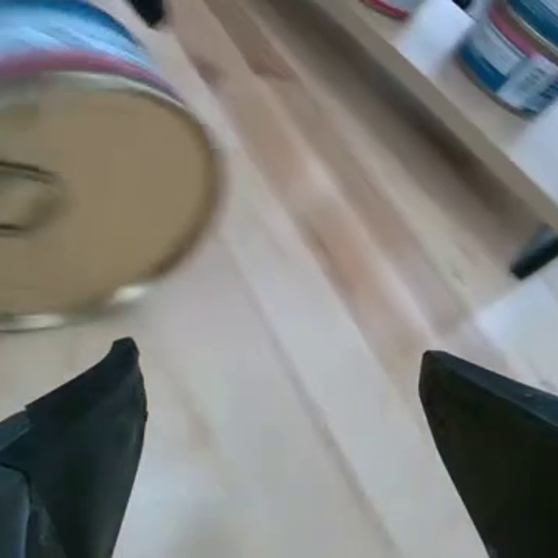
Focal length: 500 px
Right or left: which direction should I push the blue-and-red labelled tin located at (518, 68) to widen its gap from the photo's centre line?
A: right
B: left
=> A
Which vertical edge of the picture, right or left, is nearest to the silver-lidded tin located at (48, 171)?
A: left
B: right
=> A
